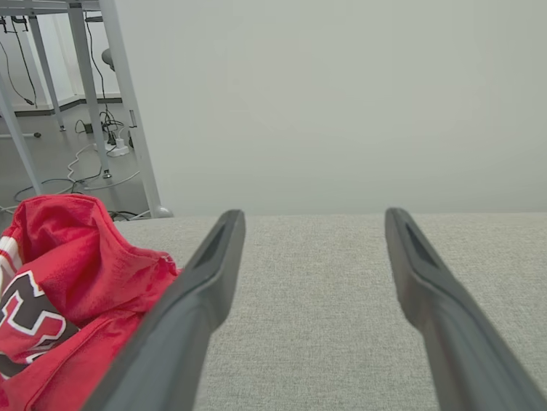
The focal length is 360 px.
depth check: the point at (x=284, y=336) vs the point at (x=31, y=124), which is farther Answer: The point at (x=31, y=124) is the more distant one.
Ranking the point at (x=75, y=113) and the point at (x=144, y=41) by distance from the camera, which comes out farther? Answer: The point at (x=75, y=113) is farther.
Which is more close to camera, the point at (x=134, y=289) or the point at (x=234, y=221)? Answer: The closer one is the point at (x=234, y=221).
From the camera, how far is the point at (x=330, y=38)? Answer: Maybe 58.4 cm.
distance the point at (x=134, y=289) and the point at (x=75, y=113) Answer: Estimated: 290.6 cm.
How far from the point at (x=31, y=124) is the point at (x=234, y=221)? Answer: It comes to 306.6 cm.
